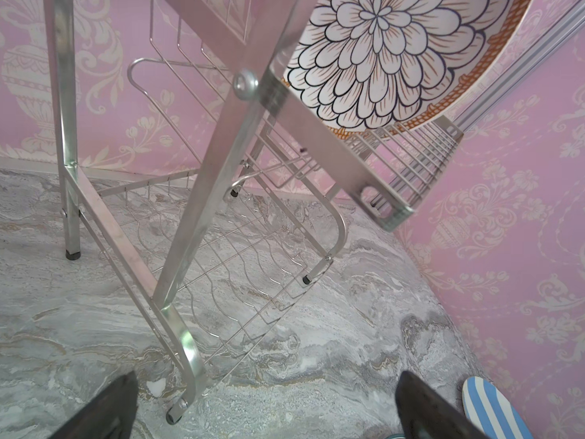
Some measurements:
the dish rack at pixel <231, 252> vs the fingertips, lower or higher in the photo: higher
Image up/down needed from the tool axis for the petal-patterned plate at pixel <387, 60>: up
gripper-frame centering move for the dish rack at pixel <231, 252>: left 5.9 cm; down 15.6 cm
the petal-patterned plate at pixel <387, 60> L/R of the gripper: right
